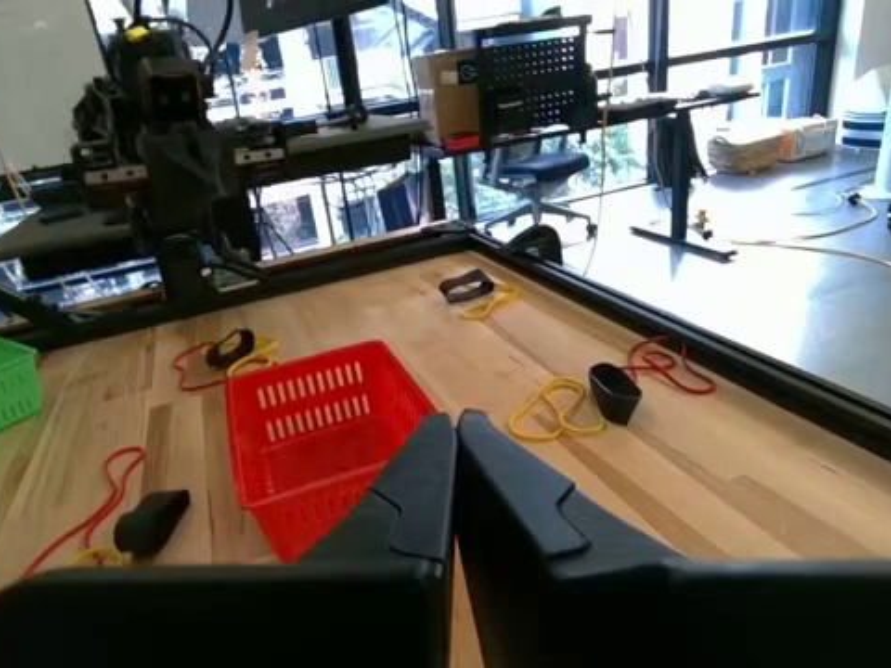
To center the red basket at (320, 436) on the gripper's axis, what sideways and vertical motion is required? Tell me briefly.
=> Move 7.0 cm left and 16.1 cm down.
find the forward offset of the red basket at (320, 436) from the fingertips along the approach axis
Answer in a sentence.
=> The along-axis distance from the fingertips to the red basket at (320, 436) works out to 28.2 cm.
